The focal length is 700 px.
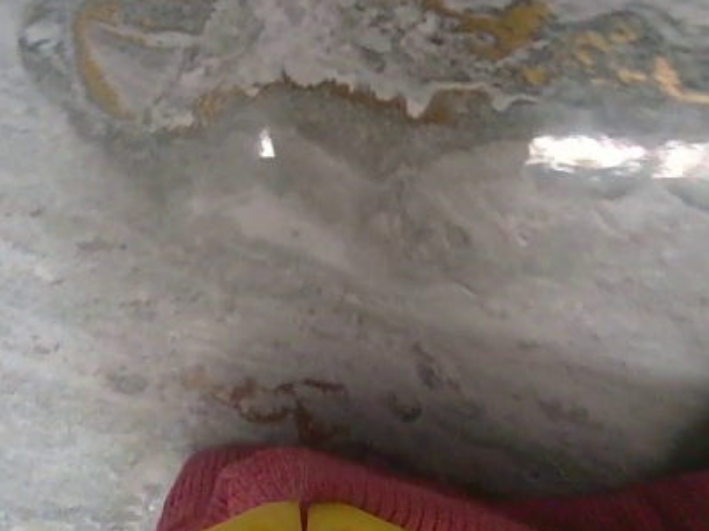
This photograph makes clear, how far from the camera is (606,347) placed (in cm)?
9.7

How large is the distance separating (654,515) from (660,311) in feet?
0.129

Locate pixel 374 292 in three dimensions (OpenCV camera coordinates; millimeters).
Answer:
(2, 4, 95)

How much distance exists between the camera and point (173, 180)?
0.086 meters

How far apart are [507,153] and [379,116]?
15 mm

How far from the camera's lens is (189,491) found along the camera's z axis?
0.402ft

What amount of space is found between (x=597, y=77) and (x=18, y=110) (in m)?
0.066

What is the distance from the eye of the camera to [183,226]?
0.300 feet

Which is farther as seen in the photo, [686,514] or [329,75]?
[686,514]

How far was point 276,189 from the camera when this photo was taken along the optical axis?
85 mm

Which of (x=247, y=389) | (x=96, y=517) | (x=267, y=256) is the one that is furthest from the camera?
(x=96, y=517)

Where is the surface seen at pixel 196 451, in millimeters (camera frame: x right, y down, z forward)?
(-30, 35, 129)

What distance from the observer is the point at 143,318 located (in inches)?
4.14

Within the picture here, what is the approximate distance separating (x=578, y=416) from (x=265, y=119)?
0.065 m

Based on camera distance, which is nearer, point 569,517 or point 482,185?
point 482,185

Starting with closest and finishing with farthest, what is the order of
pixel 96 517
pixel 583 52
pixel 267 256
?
1. pixel 583 52
2. pixel 267 256
3. pixel 96 517

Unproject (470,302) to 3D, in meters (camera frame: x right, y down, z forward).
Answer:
(0.015, 0.005, 0.094)

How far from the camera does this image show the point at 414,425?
0.374 ft

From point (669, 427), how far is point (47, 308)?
0.317 ft

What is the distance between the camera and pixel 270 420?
0.119 meters

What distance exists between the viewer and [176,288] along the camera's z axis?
0.100 m

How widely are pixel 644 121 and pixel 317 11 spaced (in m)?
0.035

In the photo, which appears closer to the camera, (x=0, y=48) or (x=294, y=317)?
(x=0, y=48)
